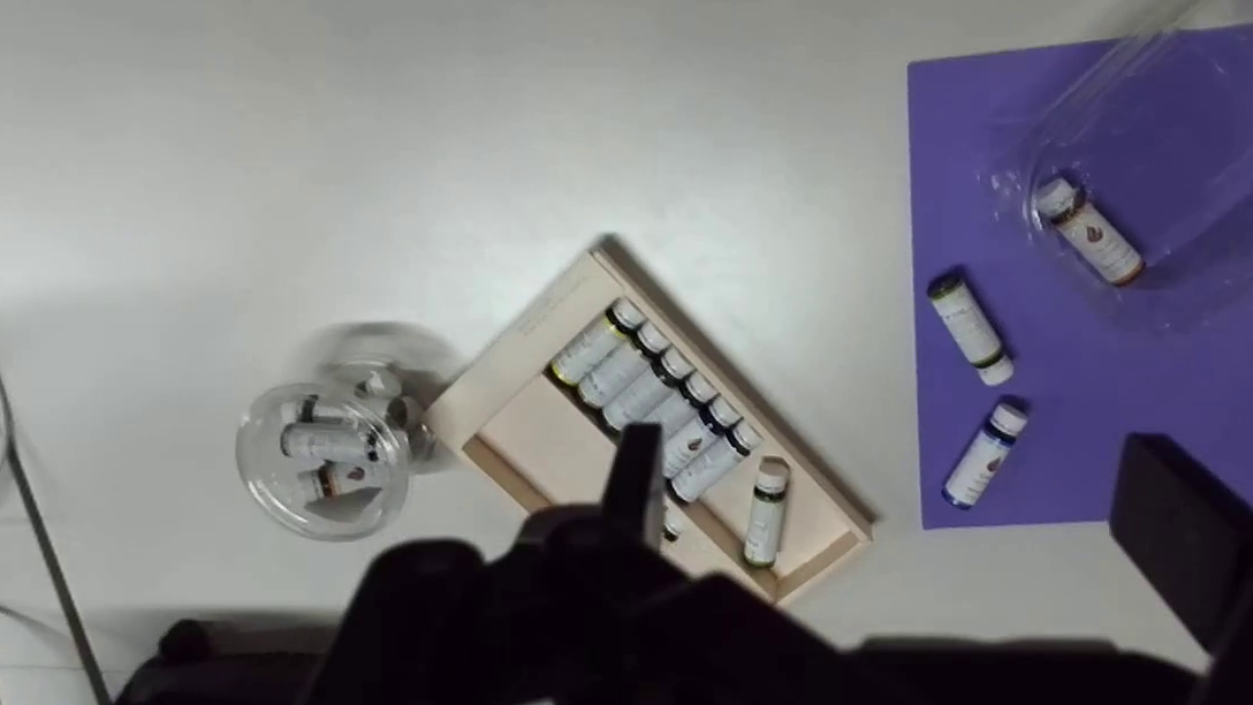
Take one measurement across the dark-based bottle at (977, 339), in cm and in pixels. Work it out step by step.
Actual span ≈ 8.4 cm
Opposite edges: (939, 279), (1005, 382)
Span in pixels = √((1005 − 939)² + (382 − 279)²) = 122 px
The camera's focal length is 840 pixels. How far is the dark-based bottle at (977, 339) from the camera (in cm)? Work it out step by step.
Distance from the camera = focal length × actual span ÷ span in pixels = 840 × 8.4 ÷ 122 = 57.8 cm
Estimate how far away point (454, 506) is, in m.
0.654
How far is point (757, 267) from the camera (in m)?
0.570
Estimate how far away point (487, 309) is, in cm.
59.4
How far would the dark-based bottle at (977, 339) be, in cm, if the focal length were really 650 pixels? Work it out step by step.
Distance from the camera = focal length × actual span ÷ span in pixels = 650 × 8.4 ÷ 122 = 44.8 cm
